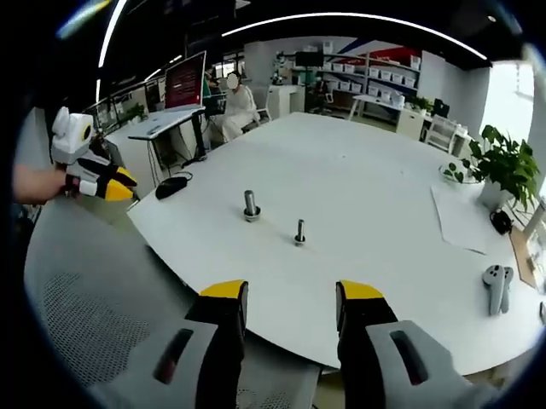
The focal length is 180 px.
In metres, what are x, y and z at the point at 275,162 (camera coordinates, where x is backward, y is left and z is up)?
(-0.579, 0.028, 0.137)

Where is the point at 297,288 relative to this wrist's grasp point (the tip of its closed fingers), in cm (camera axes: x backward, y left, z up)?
(-13.8, -1.0, -8.0)

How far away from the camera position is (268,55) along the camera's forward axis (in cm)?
423.1

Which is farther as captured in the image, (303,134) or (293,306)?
(303,134)

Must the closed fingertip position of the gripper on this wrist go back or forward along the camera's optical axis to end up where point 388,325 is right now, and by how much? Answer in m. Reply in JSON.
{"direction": "back", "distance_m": 0.076}

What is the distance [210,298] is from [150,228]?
0.410 meters

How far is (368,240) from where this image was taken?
13.00 inches

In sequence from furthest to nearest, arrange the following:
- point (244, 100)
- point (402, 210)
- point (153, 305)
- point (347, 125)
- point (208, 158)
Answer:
1. point (244, 100)
2. point (347, 125)
3. point (208, 158)
4. point (402, 210)
5. point (153, 305)

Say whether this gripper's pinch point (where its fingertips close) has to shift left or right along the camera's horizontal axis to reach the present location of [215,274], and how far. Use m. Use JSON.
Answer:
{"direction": "left", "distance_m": 0.131}

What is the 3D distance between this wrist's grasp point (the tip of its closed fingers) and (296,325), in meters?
0.151

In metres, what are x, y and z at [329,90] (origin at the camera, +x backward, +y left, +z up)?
(-4.281, -1.311, 3.239)

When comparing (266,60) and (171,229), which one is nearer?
(171,229)

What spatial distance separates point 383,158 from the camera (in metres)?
0.613

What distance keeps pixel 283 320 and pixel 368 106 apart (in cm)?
555.0

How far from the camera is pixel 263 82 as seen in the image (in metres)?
4.689

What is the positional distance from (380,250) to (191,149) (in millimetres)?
2527

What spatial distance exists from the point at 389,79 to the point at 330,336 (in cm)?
585.7

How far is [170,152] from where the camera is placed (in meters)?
2.255

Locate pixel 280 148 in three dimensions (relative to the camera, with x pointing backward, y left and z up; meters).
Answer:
(-0.662, 0.013, 0.211)

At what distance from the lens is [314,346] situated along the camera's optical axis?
0.191 metres

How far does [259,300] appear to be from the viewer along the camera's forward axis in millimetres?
251

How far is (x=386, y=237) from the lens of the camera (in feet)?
1.092

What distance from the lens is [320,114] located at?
161.76 inches

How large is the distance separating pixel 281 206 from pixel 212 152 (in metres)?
0.443

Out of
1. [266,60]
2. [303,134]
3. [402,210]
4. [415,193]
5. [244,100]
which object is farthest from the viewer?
[266,60]

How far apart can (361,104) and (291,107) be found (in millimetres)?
2181

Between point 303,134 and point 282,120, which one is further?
point 282,120
